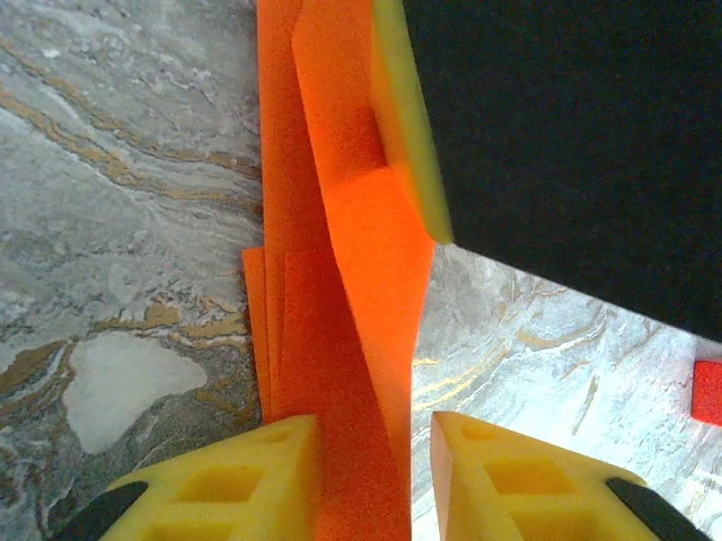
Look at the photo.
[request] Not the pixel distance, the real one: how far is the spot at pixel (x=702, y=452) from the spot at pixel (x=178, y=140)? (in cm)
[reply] About 28 centimeters
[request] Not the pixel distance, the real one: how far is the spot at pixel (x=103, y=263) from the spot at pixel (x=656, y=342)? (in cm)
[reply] About 21 centimeters
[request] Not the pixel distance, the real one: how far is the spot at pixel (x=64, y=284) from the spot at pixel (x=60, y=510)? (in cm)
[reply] About 4 centimeters
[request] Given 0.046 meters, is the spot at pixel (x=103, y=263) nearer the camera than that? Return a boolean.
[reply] False
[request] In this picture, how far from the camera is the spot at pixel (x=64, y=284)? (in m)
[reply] About 0.07 meters
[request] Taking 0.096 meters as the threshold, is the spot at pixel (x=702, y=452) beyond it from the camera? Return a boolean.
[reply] True
